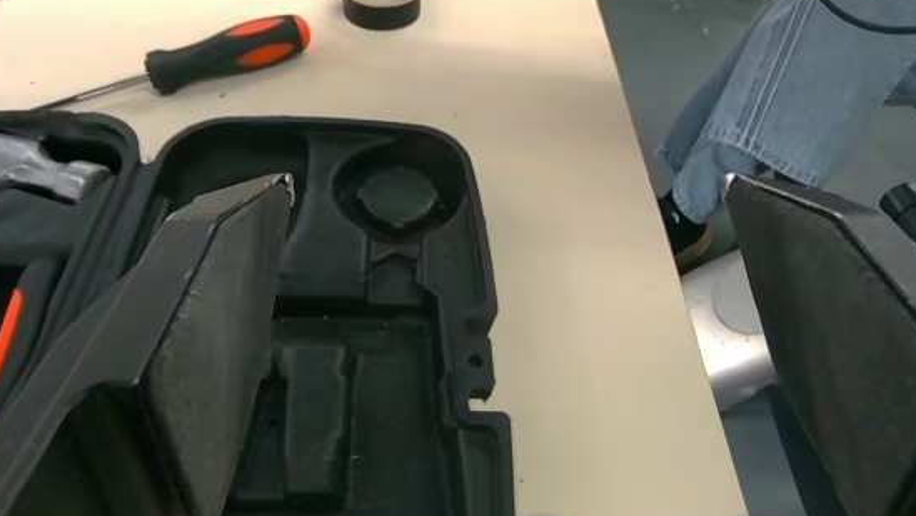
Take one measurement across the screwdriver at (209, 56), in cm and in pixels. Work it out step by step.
Actual size ≈ 13.0 cm
Edge pixels: (75, 93), (308, 30)
Size in pixels = √((308 - 75)² + (93 - 30)²) = 241 px
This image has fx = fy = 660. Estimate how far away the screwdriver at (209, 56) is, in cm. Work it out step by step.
Depth = focal length · actual size / size in pixels = 660 · 13.0 / 241 = 35.6 cm
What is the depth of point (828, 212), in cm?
7.7
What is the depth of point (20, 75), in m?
0.36
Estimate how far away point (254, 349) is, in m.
0.09
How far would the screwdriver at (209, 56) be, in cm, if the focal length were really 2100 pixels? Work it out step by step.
Depth = focal length · actual size / size in pixels = 2100 · 13.0 / 241 = 113.3 cm
